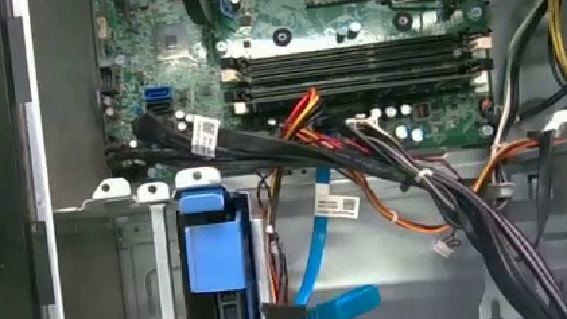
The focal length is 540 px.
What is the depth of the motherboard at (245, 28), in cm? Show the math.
True span ~ 24.5 cm
Endpoints: (94, 28), (488, 28)
Apparent span = 488 - 94 = 394 px
Distance from the camera = focal length * true span / apparent span = 540 * 24.5 / 394 = 33.6 cm
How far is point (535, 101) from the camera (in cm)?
33.0
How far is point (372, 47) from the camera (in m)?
0.33
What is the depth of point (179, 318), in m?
0.22
